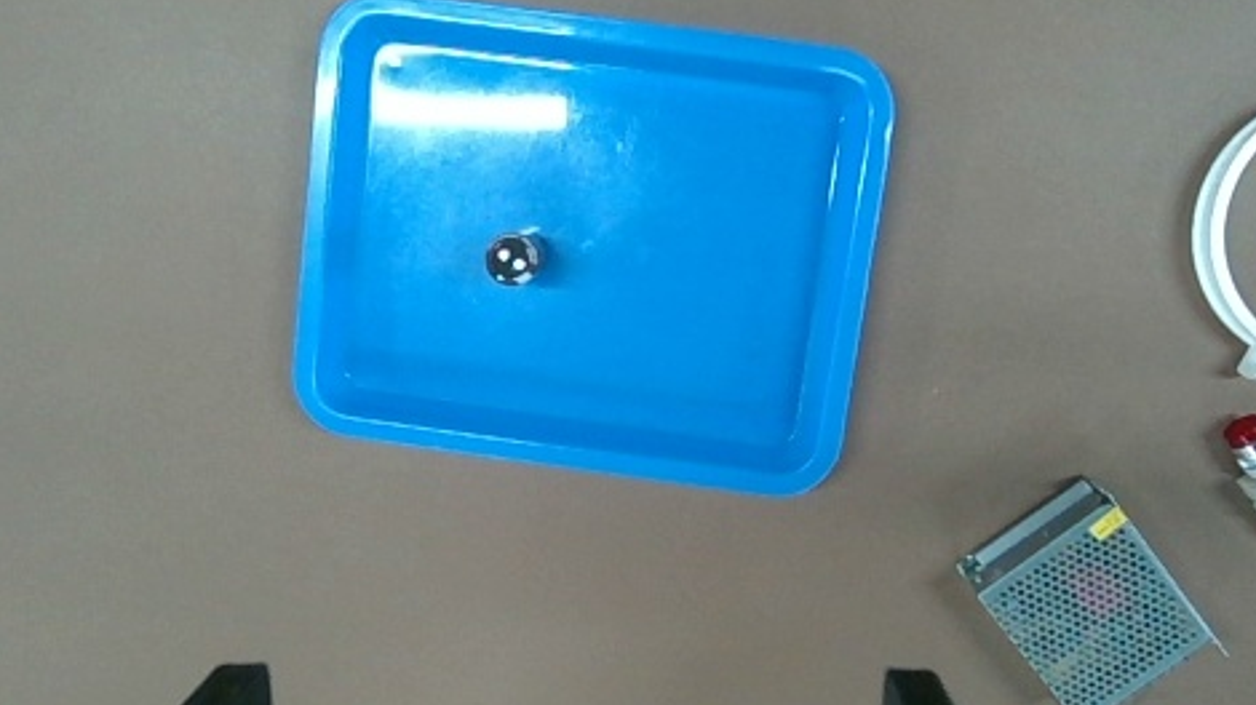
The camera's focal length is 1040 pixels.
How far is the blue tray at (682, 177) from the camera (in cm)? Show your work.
Actual span ~ 33.3 cm
Edges: (308, 205), (867, 279)
Apparent span = sqrt((867 - 308)**2 + (279 - 205)**2) = 564 px
Distance = focal length * actual span / apparent span = 1040 * 33.3 / 564 = 61.4 cm
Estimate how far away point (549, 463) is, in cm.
63.4
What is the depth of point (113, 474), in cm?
67.1
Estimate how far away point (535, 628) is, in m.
0.67
